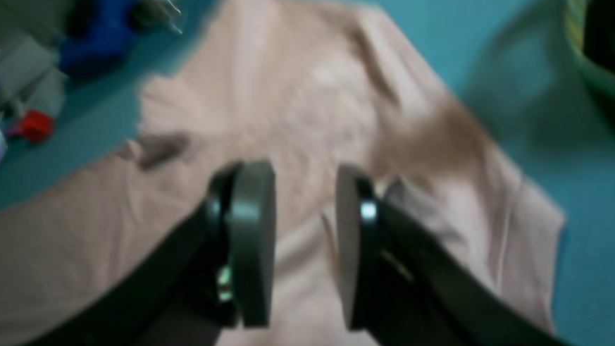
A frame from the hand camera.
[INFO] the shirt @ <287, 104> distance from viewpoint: 0.29 m
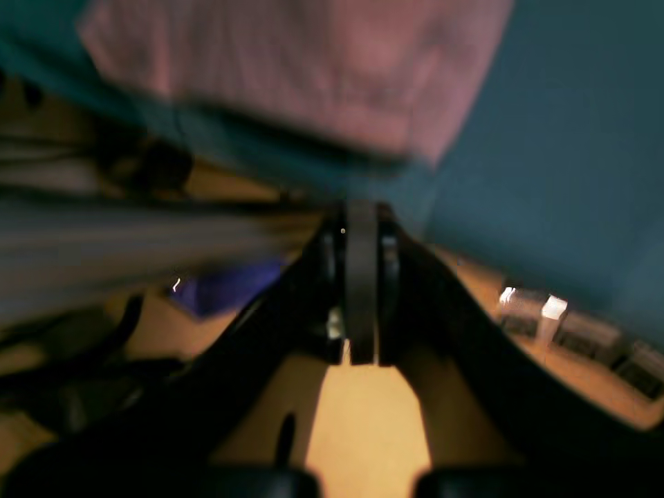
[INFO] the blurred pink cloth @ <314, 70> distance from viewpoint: 0.20 m
